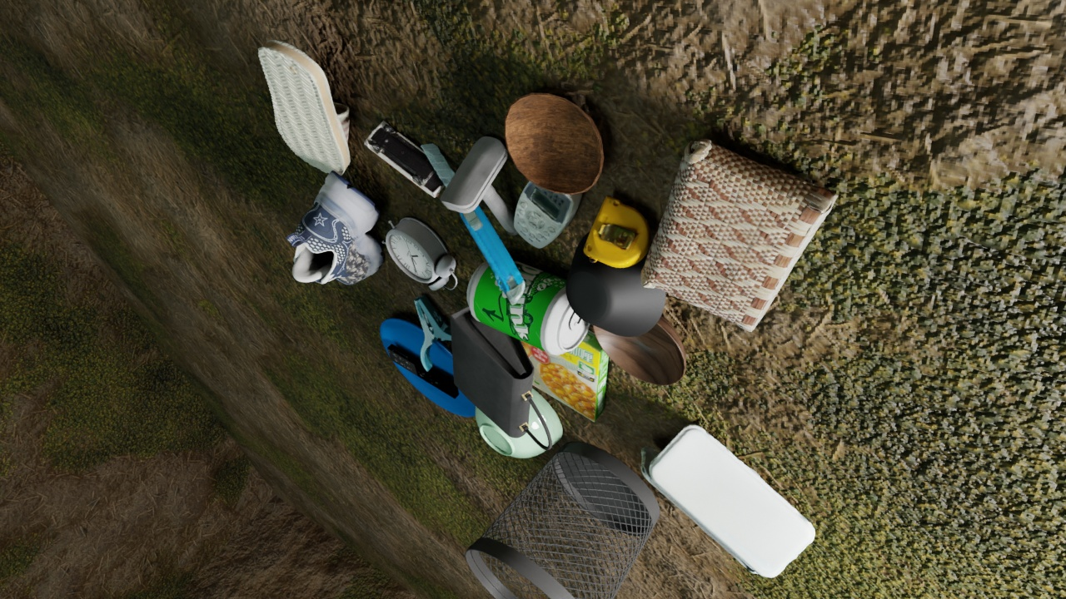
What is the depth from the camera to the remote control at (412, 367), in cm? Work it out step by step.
Edges: (386, 349), (458, 391)
True span across the view ≈ 14.2 cm
Span in pixels = sqrt((458 - 386)^2 + (391 - 349)^2) = 83 px
Focal length ≈ 760 px
Distance from the camera = focal length * true span / span in pixels = 760 * 14.2 / 83 = 130.0 cm
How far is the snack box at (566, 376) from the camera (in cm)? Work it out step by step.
Edges: (589, 332), (589, 419)
True span across the view ≈ 11.7 cm
Span in pixels = 419 - 332 = 87 px
Distance from the camera = focal length * true span / span in pixels = 760 * 11.7 / 87 = 102.2 cm
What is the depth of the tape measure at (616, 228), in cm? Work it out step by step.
Edges: (633, 207), (607, 265)
True span across the view ≈ 6.3 cm
Span in pixels = sqrt((633 - 607)^2 + (265 - 207)^2) = 64 px
Distance from the camera = focal length * true span / span in pixels = 760 * 6.3 / 64 = 74.8 cm
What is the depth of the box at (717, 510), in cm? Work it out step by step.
Edges: (644, 449), (782, 571)
True span across the view ≈ 23.5 cm
Span in pixels = sqrt((782 - 644)^2 + (571 - 449)^2) = 184 px
Distance from the camera = focal length * true span / span in pixels = 760 * 23.5 / 184 = 97.1 cm
